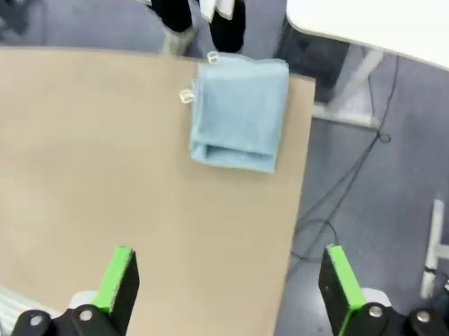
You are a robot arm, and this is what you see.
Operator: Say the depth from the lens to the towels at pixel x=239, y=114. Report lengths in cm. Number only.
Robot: 63.0
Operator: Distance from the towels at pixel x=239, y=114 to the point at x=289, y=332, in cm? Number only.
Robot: 121.9
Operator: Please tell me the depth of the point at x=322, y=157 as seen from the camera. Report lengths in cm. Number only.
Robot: 152.1
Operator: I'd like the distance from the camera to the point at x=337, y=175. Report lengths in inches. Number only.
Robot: 59.2
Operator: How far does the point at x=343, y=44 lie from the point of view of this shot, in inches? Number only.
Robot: 47.6
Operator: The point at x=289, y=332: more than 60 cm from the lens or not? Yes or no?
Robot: Yes
